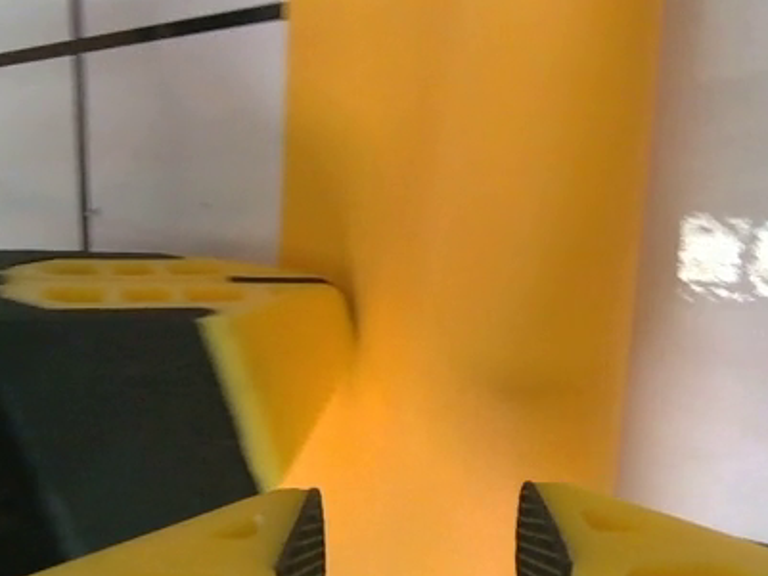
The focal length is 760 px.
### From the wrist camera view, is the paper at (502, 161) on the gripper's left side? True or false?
false

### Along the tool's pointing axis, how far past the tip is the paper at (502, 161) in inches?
2 inches ahead.

